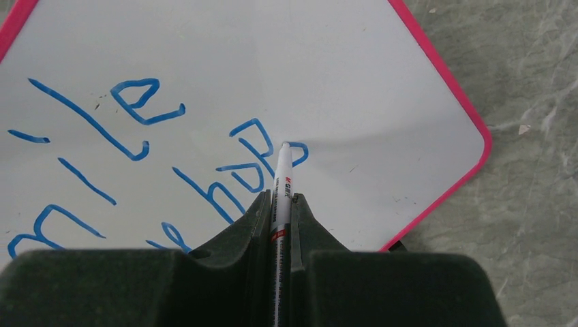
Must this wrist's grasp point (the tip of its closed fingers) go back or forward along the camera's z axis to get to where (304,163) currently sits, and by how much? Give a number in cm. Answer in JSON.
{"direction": "forward", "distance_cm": 4.4}

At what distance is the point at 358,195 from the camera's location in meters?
0.22

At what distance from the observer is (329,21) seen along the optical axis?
0.505 feet

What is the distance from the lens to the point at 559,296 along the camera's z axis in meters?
0.23

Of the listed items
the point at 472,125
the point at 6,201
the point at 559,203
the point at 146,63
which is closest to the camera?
the point at 146,63

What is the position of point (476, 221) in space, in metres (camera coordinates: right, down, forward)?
(0.155, 0.050, 0.250)

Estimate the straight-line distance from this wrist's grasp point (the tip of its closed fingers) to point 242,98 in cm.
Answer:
6.1

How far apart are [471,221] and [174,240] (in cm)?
23.9

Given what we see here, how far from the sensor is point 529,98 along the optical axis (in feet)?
0.80

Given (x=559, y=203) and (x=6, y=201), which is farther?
(x=559, y=203)

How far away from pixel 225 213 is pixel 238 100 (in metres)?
0.08

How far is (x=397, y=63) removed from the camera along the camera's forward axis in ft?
0.56

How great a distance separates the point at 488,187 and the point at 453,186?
43mm

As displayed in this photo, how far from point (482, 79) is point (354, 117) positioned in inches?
6.08

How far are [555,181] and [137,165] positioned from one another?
306mm

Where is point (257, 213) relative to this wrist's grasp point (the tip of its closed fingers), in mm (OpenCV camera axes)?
(-7, 0, -42)

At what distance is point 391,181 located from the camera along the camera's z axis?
21.7 cm

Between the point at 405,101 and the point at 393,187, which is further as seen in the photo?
the point at 393,187

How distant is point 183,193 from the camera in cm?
18.7

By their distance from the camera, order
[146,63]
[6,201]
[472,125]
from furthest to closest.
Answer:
[472,125], [6,201], [146,63]

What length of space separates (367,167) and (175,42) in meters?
0.14

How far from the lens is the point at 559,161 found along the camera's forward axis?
0.23 m

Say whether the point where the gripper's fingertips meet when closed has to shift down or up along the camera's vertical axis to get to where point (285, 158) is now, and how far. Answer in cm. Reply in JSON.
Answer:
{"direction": "up", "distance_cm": 2.1}

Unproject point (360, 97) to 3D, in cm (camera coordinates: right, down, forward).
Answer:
(4.0, -3.9, 17.9)

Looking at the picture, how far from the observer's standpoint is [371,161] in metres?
0.20

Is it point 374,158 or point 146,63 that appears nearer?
point 146,63

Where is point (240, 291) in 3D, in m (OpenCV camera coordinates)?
(-0.009, 0.023, 0.052)
